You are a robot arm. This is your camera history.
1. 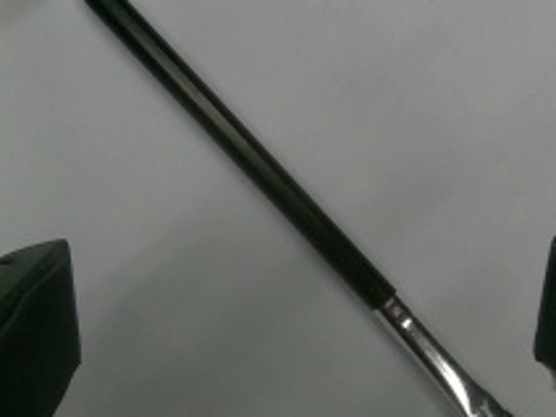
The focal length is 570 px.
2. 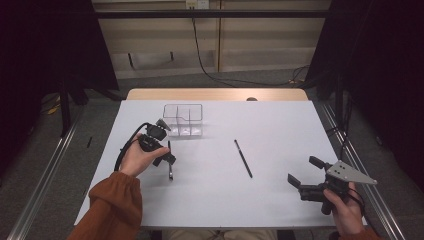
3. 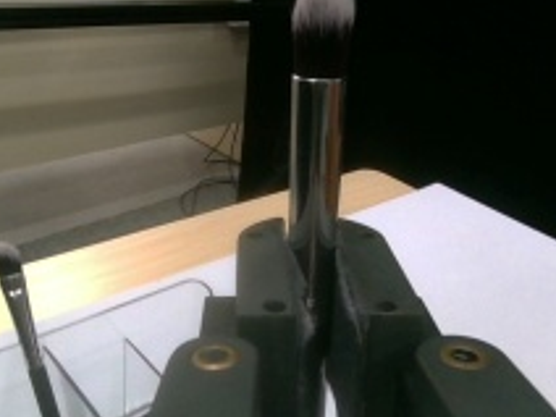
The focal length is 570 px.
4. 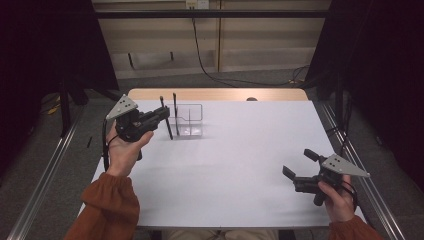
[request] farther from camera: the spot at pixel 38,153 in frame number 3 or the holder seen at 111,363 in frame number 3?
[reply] the spot at pixel 38,153 in frame number 3
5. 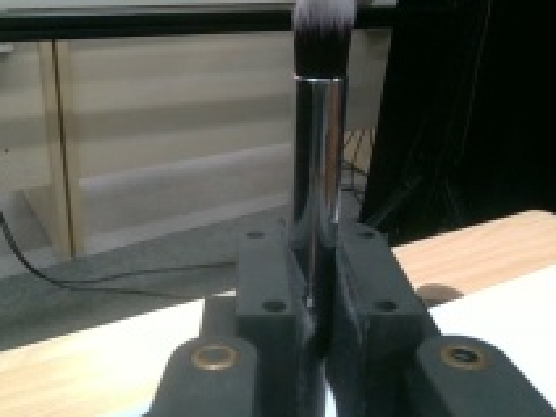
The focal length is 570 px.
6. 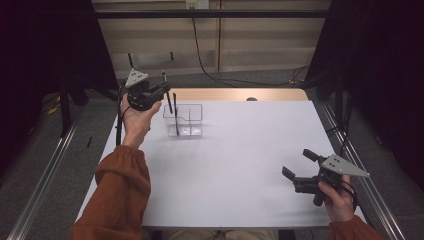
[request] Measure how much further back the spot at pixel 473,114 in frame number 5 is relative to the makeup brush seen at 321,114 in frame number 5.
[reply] about 1.392 m
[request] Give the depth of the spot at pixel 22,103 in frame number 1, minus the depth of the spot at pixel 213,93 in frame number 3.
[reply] -1.750 m
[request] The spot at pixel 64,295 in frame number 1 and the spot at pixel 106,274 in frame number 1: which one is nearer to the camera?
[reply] the spot at pixel 64,295 in frame number 1
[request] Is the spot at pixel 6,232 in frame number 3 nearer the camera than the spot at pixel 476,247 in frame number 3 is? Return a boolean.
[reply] false
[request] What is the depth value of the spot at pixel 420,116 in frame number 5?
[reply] about 1.453 m
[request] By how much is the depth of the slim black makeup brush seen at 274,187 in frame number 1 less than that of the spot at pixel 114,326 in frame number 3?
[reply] 0.131 m
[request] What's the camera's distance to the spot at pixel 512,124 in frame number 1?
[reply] about 0.145 m
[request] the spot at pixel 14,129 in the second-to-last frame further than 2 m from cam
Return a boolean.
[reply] false
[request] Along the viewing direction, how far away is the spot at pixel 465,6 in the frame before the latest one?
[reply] about 1.344 m
